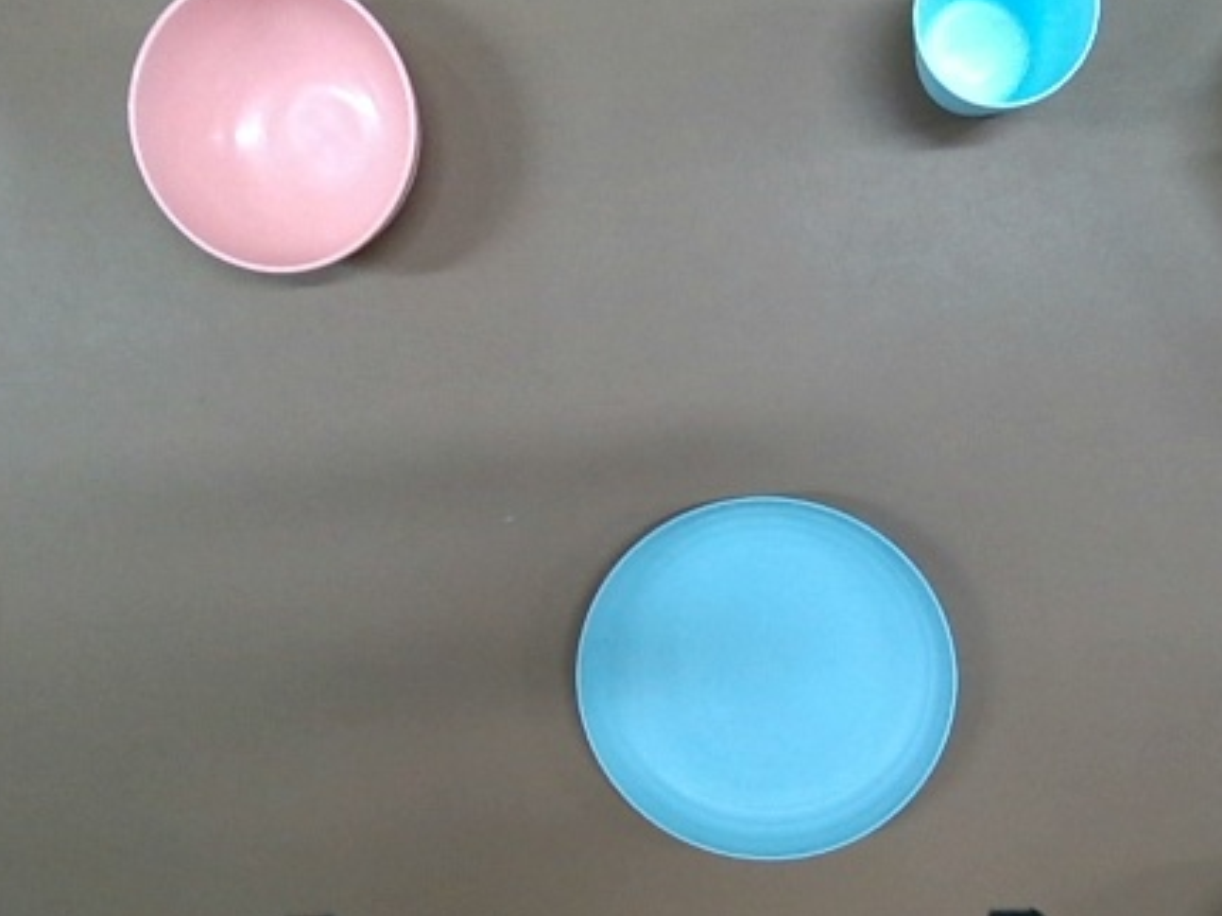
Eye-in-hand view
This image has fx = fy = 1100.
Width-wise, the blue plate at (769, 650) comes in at 20.3 cm.
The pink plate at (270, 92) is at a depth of 53.6 cm.
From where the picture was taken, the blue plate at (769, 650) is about 59.5 cm away.
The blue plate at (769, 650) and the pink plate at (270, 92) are 37.9 cm apart.
